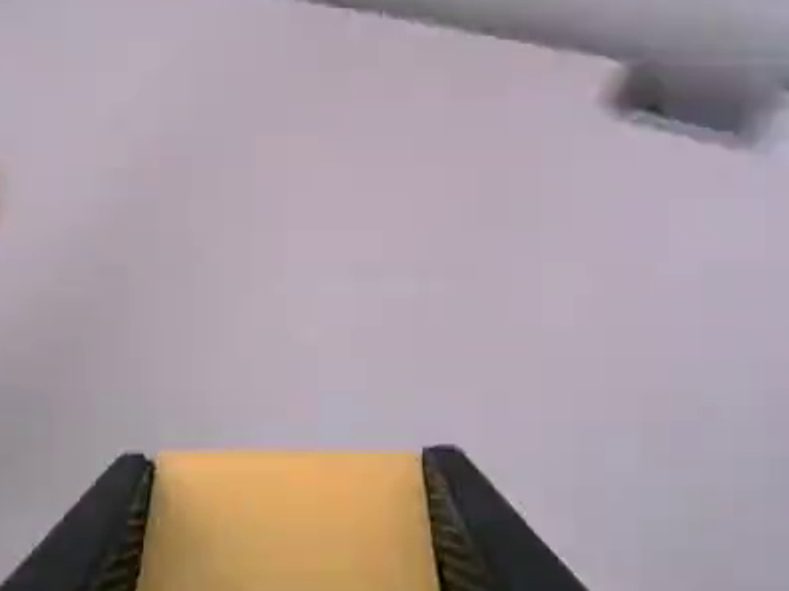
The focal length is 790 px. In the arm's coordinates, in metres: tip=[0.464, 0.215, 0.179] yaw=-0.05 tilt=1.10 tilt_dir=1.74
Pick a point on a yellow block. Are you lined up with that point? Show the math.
Yellow block: at (287, 538)
Where the gripper would land if lowered vertically: (294, 494)
Offset right in the image ≈ 0.002 m
Offset up in the image ≈ -0.007 m
Image right, in the arm's axes = (cos(yaw), sin(yaw)) = (cos(-0.05), sin(-0.05)) = (0.999, -0.050)
Image up, in the arm's axes = (-sin(yaw), cos(yaw)) = (0.050, 0.999)
Move = offset right * image right + offset up * image up = 0.002 * (0.999, -0.050) + (-0.007) * (0.050, 0.999) = (0.002, -0.007) m
Goal = tip + move = (0.464, 0.215) + (0.002, -0.007) = (0.466, 0.208) m
Distance to move = sqrt(0.002^2 + (-0.007)^2) = 0.007 m
Lined up (within 0.02 m)? 0.007 < 0.02, so yes
